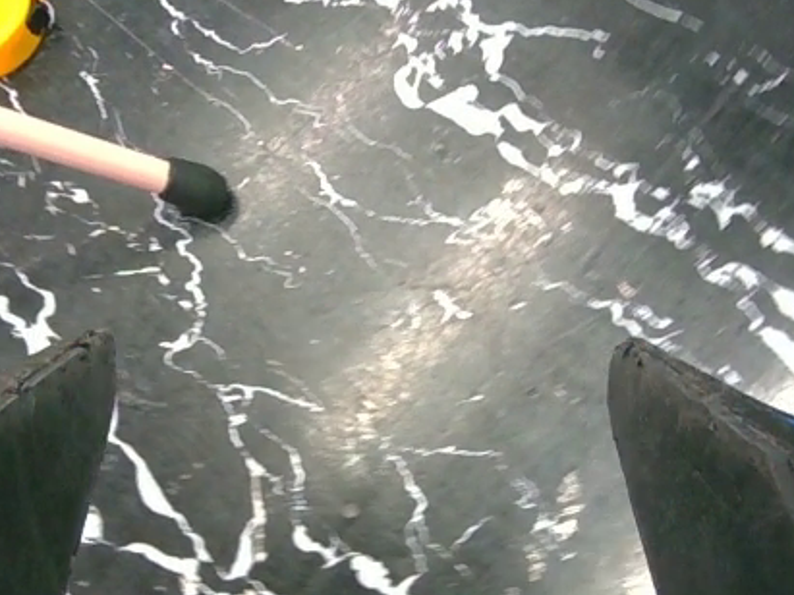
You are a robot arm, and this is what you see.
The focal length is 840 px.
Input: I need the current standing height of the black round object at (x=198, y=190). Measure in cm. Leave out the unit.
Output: 2.5
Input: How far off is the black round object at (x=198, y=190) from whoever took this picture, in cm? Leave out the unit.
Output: 33.1
